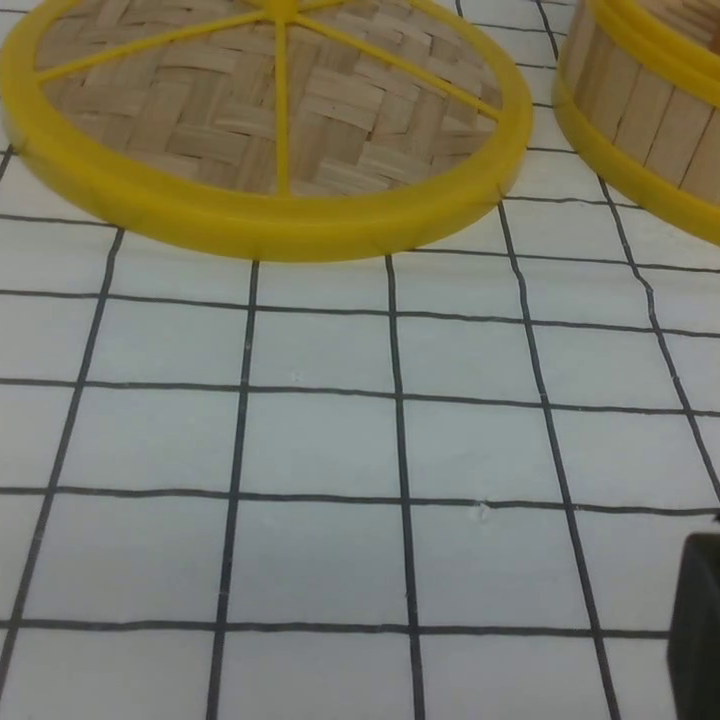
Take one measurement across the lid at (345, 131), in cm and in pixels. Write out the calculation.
True size ≈ 20.2 cm
Opposite edges: (7, 131), (529, 131)
Size in the image = 529 − 7 = 522 px
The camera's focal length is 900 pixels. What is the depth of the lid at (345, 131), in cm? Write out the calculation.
Depth = focal length × true size ÷ size in the image = 900 × 20.2 ÷ 522 = 34.8 cm
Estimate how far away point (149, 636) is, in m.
0.220
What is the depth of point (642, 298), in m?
0.337
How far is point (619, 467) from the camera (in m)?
0.279
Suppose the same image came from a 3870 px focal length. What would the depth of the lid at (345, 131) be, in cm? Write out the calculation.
Depth = focal length × true size ÷ size in the image = 3870 × 20.2 ÷ 522 = 149.8 cm
